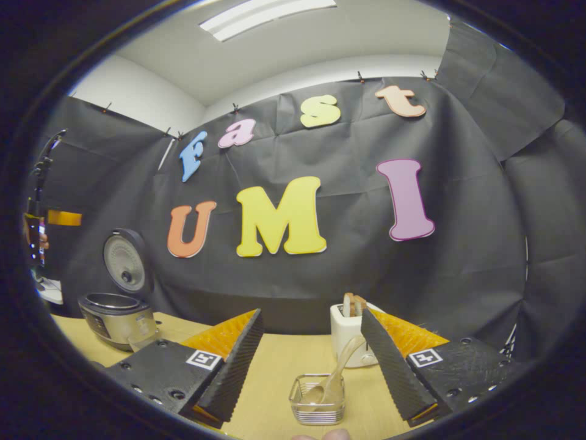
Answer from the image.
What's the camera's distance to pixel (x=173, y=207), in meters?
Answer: approx. 0.995 m
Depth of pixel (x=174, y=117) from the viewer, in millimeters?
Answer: approx. 1771 mm
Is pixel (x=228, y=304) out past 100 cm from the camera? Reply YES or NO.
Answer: NO
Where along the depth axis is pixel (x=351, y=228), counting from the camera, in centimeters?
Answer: approx. 62.5 cm
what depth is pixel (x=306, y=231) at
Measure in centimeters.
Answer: approx. 67.6 cm
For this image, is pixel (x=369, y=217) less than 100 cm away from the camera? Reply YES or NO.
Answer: YES
